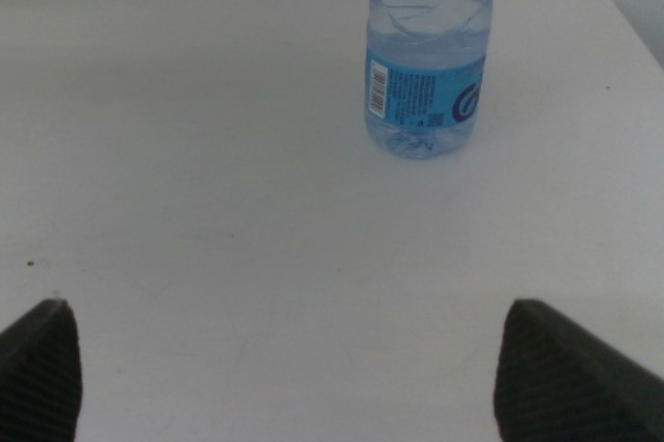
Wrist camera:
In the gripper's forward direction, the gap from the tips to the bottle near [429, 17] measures 26 cm.
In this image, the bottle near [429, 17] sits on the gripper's right.
